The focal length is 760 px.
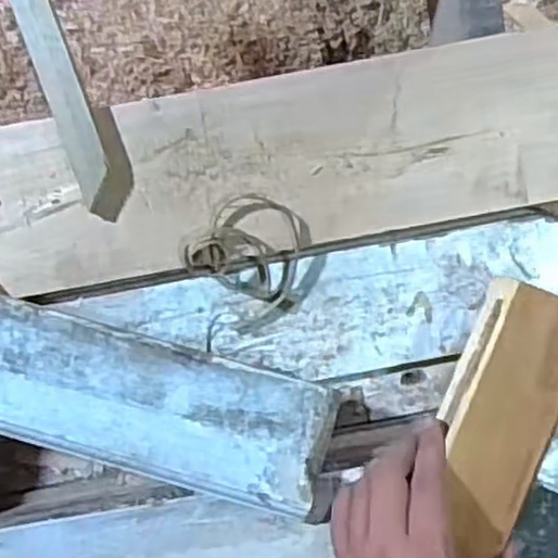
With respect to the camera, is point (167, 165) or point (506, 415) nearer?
point (506, 415)

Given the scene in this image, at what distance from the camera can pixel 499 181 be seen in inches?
20.43

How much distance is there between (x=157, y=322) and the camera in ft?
1.77

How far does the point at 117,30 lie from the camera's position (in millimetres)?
969

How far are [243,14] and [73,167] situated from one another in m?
0.55

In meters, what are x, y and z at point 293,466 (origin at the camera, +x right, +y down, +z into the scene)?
(0.010, 0.119, 0.495)

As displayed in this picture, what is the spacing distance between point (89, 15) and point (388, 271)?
2.065 ft

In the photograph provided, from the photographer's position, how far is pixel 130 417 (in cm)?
50.2

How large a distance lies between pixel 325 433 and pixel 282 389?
39mm

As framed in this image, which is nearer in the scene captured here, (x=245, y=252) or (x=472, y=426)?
(x=472, y=426)

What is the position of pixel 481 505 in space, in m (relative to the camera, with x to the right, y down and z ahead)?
(0.124, 0.138, 0.468)

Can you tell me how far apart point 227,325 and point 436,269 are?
0.15 m

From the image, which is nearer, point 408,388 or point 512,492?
point 512,492

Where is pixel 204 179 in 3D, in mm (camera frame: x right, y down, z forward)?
(-50, -68, 518)

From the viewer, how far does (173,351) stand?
0.50m

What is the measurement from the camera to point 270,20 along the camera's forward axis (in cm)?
97.5

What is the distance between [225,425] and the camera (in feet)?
1.63

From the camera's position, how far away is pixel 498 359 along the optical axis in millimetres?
464

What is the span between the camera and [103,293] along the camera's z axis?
55.1cm

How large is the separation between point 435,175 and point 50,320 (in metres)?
0.28

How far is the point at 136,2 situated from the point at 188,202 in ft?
1.83
